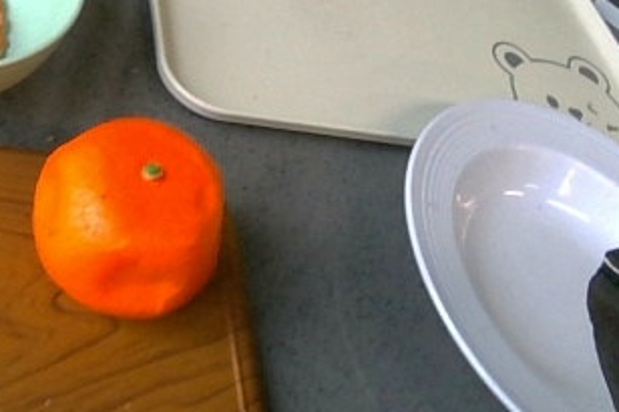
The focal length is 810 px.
Prompt: Would you say the orange @ column 129, row 199 is farther from the viewer than the plate @ column 336, row 1, or closer to the viewer?
Response: Closer.

Prompt: Please state whether the orange @ column 129, row 199 is down or up from the plate @ column 336, row 1 in the image frame.
Response: Down.

Prompt: The plate @ column 336, row 1 doesn't move. Which way, right or left, does the orange @ column 129, row 199 need to travel in the image to reach it?
Response: Right.

Prompt: Does the orange @ column 129, row 199 span less than 10 cm in width?
Response: Yes.

